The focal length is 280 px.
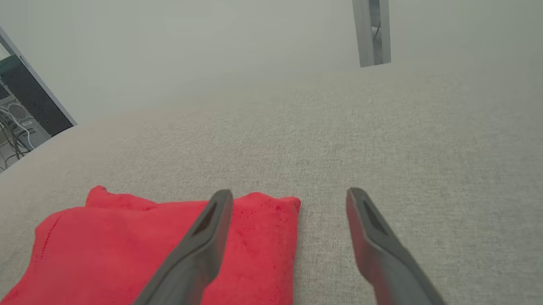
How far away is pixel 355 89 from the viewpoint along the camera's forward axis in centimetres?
32.9

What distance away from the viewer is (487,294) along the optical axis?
12.7 cm

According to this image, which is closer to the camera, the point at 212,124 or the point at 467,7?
the point at 212,124

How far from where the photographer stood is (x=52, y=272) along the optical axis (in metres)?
0.192

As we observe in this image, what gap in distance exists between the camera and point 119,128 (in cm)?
46.7

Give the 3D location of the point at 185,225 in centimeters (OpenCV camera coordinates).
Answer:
(-5.6, 4.7, 18.7)

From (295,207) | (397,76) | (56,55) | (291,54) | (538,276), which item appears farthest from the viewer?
(56,55)

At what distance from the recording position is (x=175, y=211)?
0.201 meters

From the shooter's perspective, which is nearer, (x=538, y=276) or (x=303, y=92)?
(x=538, y=276)

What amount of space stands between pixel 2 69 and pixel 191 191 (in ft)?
4.932

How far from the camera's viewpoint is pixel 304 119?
0.302m

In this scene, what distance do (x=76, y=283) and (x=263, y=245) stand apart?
0.376ft

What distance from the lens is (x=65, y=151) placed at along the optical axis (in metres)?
0.492

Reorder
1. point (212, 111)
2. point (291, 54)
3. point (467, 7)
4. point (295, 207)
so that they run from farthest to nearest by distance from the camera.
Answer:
point (291, 54), point (467, 7), point (212, 111), point (295, 207)

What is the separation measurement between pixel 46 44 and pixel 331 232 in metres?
1.047

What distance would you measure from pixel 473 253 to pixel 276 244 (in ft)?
0.346

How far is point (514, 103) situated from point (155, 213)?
0.299m

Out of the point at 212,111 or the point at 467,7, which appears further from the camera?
the point at 467,7

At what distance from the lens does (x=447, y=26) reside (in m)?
0.573

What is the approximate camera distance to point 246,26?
68.0 cm

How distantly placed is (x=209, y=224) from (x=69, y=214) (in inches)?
8.13

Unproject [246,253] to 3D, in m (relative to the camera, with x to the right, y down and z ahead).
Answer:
(-0.014, 0.057, 0.162)

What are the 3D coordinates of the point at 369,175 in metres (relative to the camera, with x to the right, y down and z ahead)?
(0.072, 0.017, 0.205)
